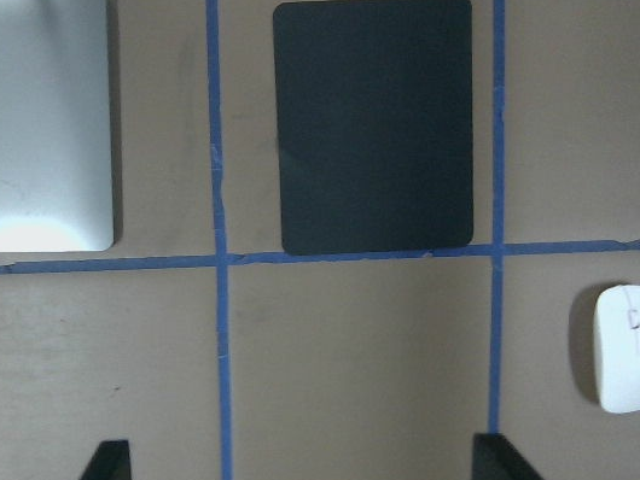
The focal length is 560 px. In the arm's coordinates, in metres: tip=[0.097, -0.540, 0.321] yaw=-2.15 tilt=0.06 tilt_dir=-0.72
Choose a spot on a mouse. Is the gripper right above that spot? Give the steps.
Mouse: pixel (617, 310)
Going straight down, the gripper lands at: (268, 300)
Offset right in the picture: about 0.304 m
Offset up in the picture: about -0.013 m
Picture right, in the arm's axes = (cos(yaw), sin(yaw)) = (cos(-2.15), sin(-2.15)) = (-0.547, -0.837)
Picture up, in the arm's axes = (-sin(yaw), cos(yaw)) = (0.837, -0.547)
Move = offset right * picture right + offset up * picture up = 0.304 * (-0.547, -0.837) + (-0.013) * (0.837, -0.547) = (-0.177, -0.247) m
Goal = tip + move = (0.097, -0.540) + (-0.177, -0.247) = (-0.080, -0.787) m
Length of the move = sqrt((-0.177)^2 + (-0.247)^2) = 0.304 m
Lined up (within 0.02 m)? 0.304 >= 0.02, so no
